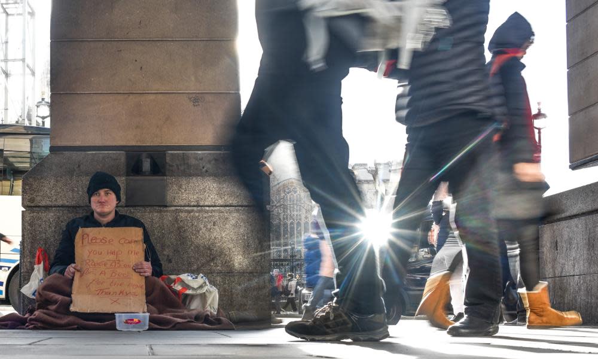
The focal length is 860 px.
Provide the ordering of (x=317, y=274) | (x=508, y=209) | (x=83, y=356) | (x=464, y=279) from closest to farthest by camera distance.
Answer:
(x=83, y=356), (x=464, y=279), (x=508, y=209), (x=317, y=274)

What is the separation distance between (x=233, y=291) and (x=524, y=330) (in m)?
2.06

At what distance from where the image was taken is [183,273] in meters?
6.00

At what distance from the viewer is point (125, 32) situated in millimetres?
6242

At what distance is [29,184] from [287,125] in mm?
3448

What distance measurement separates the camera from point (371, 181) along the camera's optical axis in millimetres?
54500

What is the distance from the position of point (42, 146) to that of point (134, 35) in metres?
8.33

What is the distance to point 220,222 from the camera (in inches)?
239

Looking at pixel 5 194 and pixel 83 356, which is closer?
pixel 83 356

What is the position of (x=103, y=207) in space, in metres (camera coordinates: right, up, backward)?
(-1.24, -0.18, -5.45)

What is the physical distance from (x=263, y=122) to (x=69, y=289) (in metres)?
2.56

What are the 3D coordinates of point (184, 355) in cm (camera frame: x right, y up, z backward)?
(-32, -49, -240)

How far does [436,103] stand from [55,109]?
3.50 m

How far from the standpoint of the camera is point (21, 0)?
1519 inches

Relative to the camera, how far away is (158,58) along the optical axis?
621 centimetres

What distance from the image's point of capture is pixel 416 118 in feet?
12.1

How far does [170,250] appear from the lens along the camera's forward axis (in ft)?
19.7

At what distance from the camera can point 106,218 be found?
17.9 ft

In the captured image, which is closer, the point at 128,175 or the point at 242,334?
the point at 242,334

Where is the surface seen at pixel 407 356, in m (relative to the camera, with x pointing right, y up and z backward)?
(0.32, -0.52, -2.52)

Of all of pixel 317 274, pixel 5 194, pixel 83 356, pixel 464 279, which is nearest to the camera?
pixel 83 356

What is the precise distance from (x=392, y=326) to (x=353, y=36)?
3562 millimetres

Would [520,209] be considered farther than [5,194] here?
No
